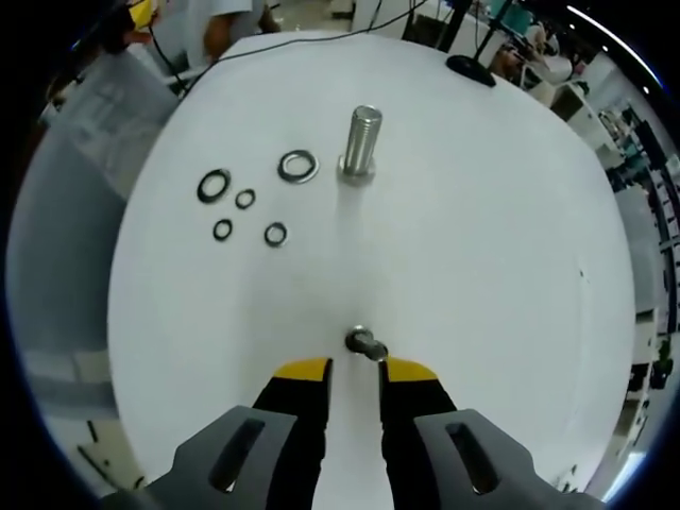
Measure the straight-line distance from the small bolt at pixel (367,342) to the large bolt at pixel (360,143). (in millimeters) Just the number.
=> 132
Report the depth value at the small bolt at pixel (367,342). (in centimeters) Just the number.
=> 14.3
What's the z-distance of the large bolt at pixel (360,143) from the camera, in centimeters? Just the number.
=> 13.5
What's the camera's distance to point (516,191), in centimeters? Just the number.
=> 20.2
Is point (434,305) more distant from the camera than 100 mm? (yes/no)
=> Yes.
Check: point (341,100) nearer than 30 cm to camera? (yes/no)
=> Yes.
